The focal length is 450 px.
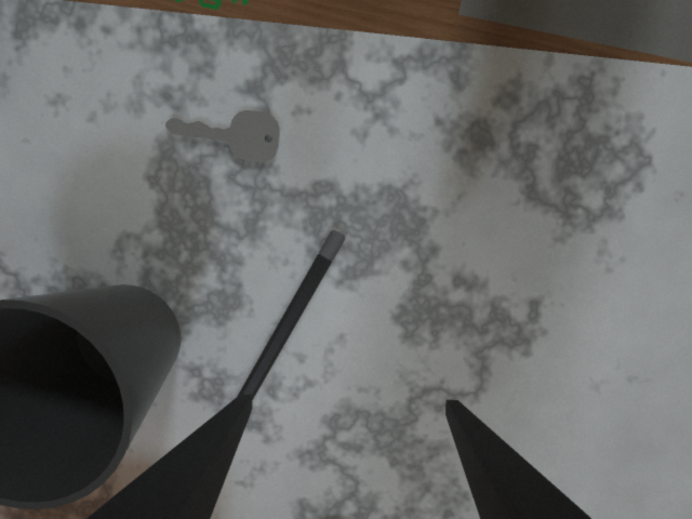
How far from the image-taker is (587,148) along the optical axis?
22.4cm

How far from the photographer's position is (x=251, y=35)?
0.217m

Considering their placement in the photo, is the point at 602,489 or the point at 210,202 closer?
the point at 210,202

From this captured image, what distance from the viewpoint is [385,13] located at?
21.6 centimetres

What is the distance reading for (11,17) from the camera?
21.7cm

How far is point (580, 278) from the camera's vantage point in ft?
0.769

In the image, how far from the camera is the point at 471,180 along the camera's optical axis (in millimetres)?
227

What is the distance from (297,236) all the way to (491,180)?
0.102 m

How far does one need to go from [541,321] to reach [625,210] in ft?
0.231

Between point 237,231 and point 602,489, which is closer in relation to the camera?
point 237,231

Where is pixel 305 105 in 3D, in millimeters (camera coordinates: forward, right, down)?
(222, -20, -76)

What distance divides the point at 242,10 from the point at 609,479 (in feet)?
1.034

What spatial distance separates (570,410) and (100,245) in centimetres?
26.6

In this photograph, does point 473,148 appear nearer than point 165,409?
Yes

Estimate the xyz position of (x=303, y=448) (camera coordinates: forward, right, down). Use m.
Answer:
(0.251, -0.024, 0.105)

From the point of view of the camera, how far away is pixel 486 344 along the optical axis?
0.241 metres

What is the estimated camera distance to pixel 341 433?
0.818 ft
